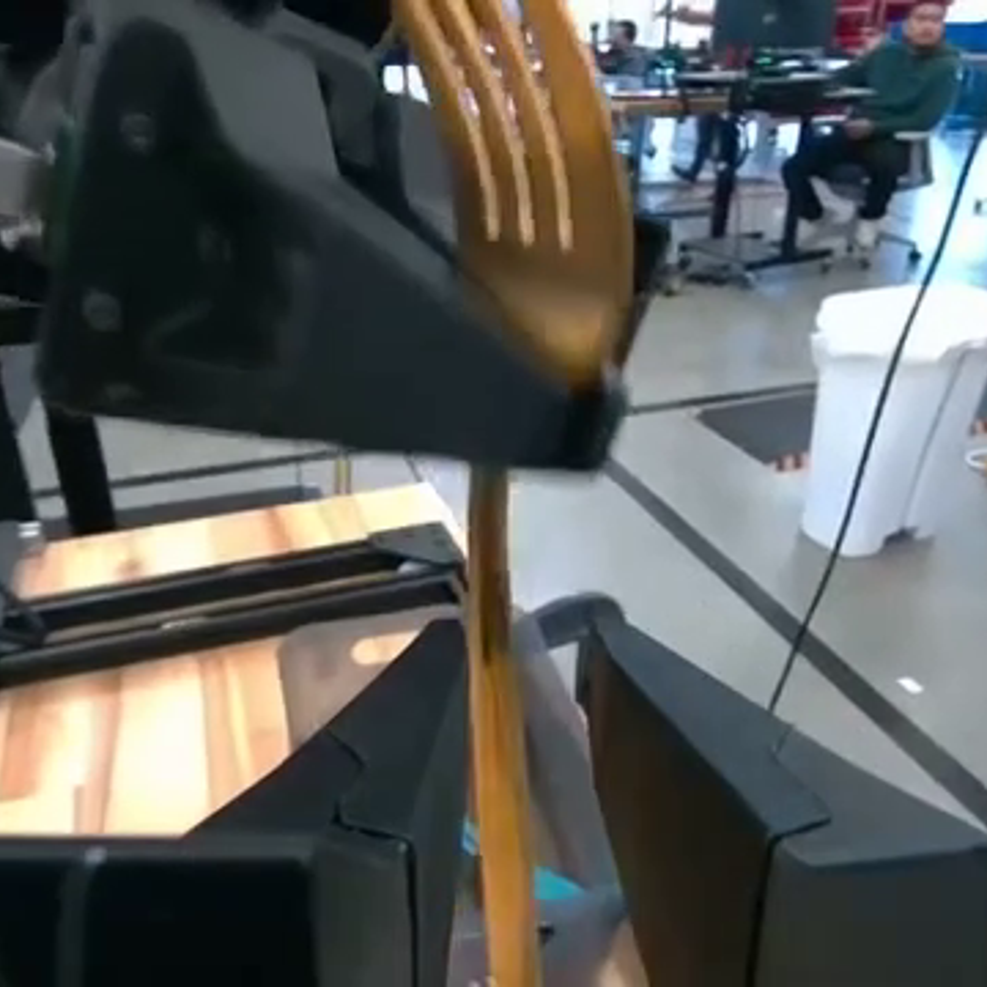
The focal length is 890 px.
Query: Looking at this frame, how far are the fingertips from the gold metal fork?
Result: 55 mm
